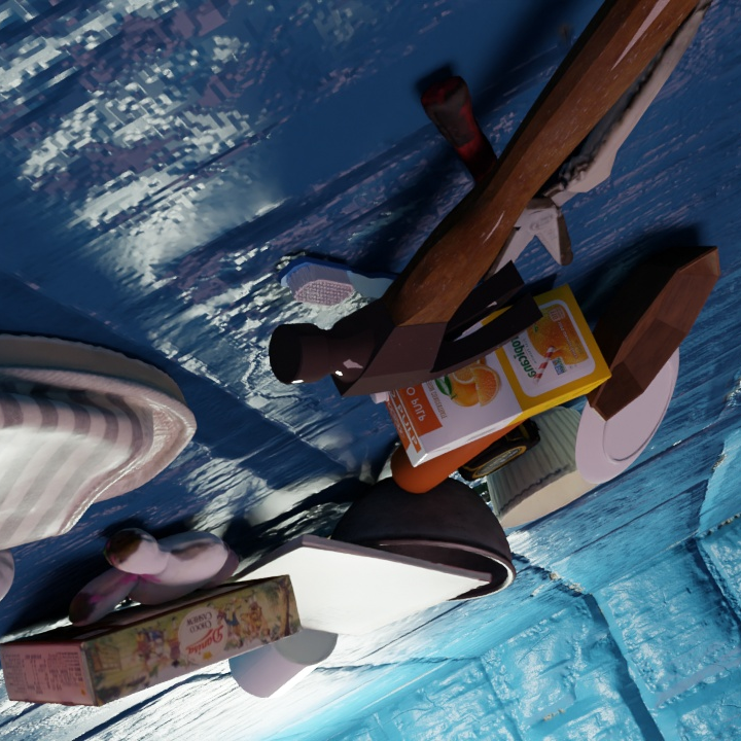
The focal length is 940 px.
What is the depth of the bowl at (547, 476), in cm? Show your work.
Opposite edges: (577, 411), (505, 528)
Physical size ≈ 11.4 cm
Size in pixels = √((577 − 505)² + (528 − 411)²) = 137 px
Distance from the camera = focal length × physical size ÷ size in pixels = 940 × 11.4 ÷ 137 = 78.2 cm
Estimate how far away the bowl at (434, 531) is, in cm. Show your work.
Opposite edges: (355, 501), (514, 578)
Physical size ≈ 13.4 cm
Size in pixels = √((514 − 355)² + (578 − 501)²) = 177 px
Distance from the camera = focal length × physical size ÷ size in pixels = 940 × 13.4 ÷ 177 = 71.2 cm
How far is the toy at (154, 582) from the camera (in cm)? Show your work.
Opposite edges: (69, 607), (238, 560)
Physical size ≈ 11.1 cm
Size in pixels = √((238 − 69)² + (607 − 560)²) = 175 px
Distance from the camera = focal length × physical size ÷ size in pixels = 940 × 11.1 ÷ 175 = 59.6 cm
